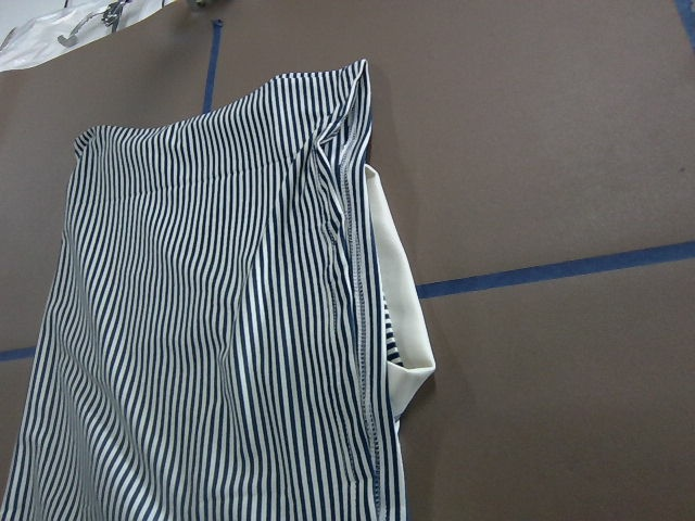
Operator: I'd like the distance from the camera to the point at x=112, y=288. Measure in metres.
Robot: ~0.441 m
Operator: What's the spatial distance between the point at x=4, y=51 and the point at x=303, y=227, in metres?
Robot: ~0.909 m
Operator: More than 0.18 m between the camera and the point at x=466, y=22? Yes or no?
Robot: Yes
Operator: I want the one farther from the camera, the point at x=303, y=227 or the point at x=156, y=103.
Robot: The point at x=156, y=103
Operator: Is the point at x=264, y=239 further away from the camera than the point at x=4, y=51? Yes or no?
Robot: No
